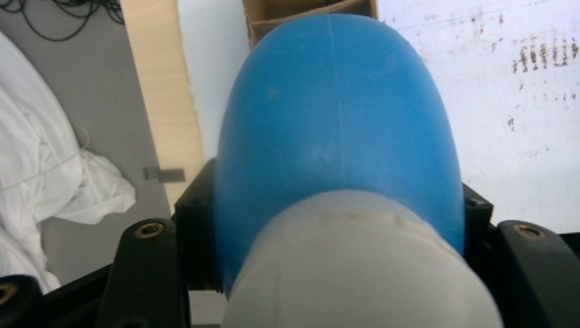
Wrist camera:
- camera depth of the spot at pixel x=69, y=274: 129 cm.
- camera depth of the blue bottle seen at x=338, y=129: 8 cm.
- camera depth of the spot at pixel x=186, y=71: 42 cm.
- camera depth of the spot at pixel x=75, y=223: 123 cm.
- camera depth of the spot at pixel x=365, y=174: 8 cm.
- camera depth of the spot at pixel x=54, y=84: 112 cm.
